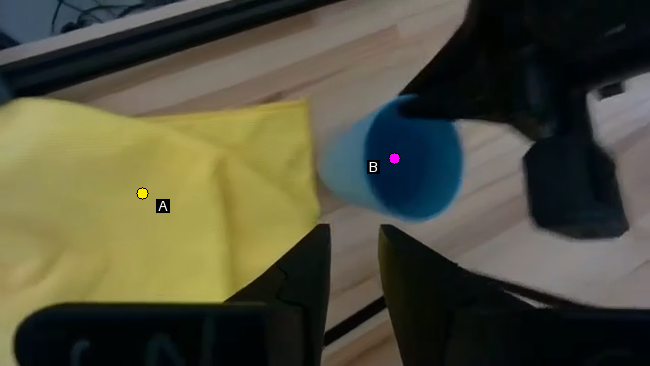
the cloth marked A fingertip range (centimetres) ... 21.0
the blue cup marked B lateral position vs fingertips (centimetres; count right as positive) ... 3.9
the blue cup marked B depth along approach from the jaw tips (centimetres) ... 13.8
